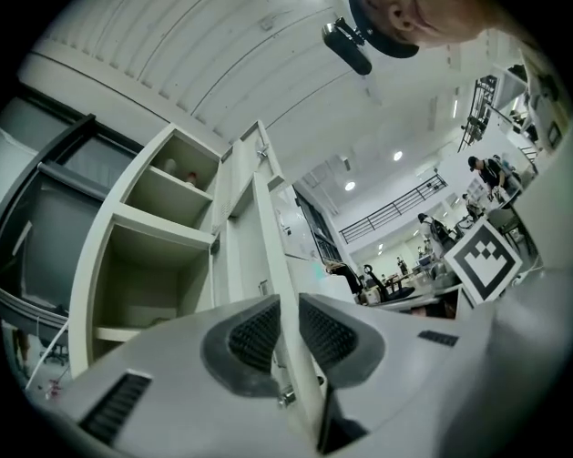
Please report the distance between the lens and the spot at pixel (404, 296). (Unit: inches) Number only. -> 65.4
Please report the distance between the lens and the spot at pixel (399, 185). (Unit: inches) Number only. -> 210.0
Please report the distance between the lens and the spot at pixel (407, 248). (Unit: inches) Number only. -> 196.2
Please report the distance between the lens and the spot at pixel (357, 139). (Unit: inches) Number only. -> 58.2
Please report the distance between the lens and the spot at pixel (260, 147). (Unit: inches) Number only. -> 14.6
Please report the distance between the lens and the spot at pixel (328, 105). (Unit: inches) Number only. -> 48.7
